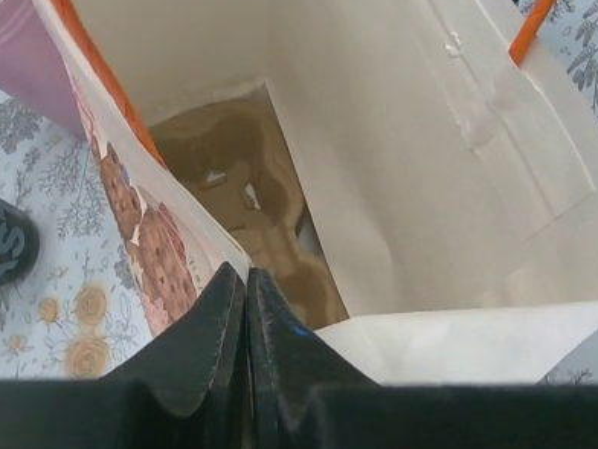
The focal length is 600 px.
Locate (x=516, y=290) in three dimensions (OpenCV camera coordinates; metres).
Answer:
(0.064, 0.020, 0.184)

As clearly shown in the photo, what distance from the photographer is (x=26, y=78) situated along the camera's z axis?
0.382 meters

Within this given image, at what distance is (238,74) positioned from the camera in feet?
1.168

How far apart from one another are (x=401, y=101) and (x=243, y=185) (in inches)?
6.41

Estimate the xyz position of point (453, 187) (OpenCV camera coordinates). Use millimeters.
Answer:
(53, -13, 209)

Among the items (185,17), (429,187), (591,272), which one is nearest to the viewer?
(591,272)

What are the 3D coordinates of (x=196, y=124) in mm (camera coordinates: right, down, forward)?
(-65, -63, 372)

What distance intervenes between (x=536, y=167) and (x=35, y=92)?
0.350 metres

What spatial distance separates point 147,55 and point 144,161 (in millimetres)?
190

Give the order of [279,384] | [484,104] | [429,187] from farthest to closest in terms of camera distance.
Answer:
1. [429,187]
2. [484,104]
3. [279,384]

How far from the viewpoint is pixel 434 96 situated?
0.661 ft

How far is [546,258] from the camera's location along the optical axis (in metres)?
0.167

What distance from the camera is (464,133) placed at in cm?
19.1

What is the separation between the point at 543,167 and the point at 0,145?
0.483 meters

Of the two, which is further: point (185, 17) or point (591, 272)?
point (185, 17)

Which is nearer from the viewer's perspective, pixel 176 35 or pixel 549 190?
pixel 549 190

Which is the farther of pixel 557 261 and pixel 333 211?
pixel 333 211

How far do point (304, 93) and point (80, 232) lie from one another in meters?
0.235

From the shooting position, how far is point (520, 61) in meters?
0.156

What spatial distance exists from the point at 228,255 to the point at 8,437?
0.342 feet

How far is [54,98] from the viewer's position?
16.12 inches

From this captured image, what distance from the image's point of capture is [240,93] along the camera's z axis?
0.369m

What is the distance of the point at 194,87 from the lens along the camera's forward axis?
35.6cm
